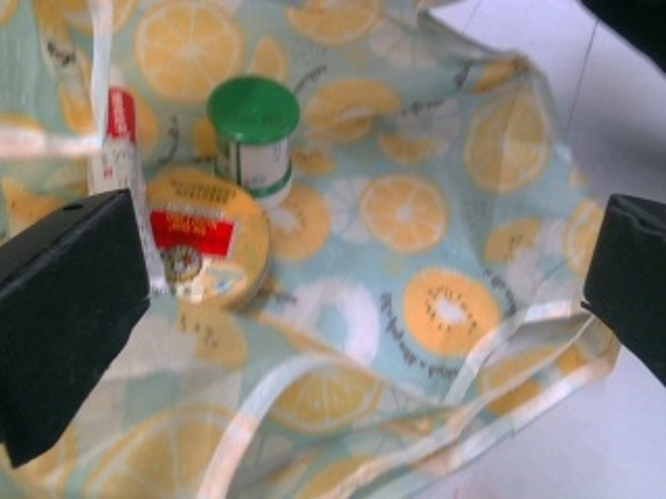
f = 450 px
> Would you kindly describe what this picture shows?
Two black gripper fingers are above a pale blue-green fabric bag with a fruit print, on which lie a green-topped container, a round yellowish tin and a slim white and red item.
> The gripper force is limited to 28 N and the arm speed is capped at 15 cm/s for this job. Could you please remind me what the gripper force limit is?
The gripper force limit is 28 N.
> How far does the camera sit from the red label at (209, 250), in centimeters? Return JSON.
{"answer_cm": 19.3}
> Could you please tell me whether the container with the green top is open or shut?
It is shut.
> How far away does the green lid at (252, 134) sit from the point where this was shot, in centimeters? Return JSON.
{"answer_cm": 18.9}
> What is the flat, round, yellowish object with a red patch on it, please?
A round tin or tub
